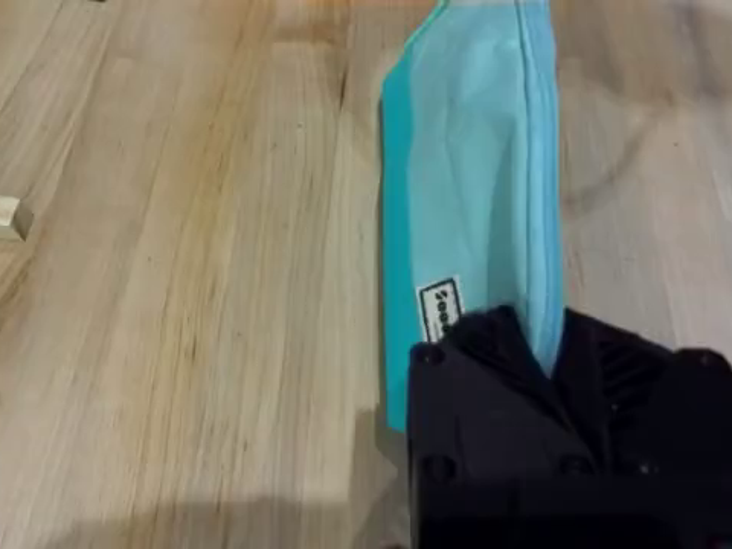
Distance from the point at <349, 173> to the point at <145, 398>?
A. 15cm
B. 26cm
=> A
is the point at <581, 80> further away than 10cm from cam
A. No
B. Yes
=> B
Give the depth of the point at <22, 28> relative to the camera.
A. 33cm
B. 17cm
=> A
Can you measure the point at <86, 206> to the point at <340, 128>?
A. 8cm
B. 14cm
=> B
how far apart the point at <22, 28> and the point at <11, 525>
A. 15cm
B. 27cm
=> B
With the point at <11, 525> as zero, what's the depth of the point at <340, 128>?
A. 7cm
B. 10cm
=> B
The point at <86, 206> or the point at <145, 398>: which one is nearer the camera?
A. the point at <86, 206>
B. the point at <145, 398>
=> B
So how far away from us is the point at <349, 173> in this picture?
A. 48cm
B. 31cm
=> B
